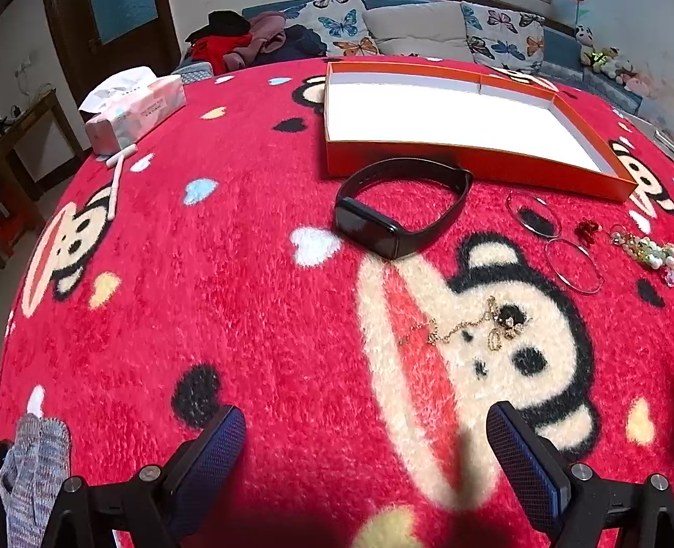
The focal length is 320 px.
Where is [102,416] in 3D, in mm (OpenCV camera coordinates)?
(-138, 75, 131)

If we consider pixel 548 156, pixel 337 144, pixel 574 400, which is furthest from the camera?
pixel 548 156

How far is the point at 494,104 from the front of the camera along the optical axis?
1.011 feet

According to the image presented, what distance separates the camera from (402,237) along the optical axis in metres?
0.16

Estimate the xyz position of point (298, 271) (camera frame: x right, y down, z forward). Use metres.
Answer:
(-0.021, -0.001, 0.175)

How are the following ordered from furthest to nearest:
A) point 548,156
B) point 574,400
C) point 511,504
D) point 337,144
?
point 548,156
point 337,144
point 574,400
point 511,504

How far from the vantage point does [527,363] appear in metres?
0.14

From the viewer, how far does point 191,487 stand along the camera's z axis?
67mm

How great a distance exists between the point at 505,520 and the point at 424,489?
0.142 ft

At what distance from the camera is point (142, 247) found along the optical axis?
0.20 meters

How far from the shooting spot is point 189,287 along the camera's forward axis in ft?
0.57

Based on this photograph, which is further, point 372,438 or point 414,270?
point 414,270

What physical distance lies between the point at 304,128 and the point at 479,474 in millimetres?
292

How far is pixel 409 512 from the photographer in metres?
0.10

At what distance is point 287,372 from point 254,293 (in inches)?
1.96

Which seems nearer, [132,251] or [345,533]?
[345,533]

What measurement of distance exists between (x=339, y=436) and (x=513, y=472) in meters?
0.07

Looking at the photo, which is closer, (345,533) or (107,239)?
(345,533)

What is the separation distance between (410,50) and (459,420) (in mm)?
1803

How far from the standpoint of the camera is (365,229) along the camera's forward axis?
171 mm

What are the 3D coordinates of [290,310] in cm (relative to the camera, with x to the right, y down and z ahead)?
(-2.4, 1.9, 16.1)

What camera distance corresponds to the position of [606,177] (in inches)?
7.71

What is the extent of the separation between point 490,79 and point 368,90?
0.511 feet
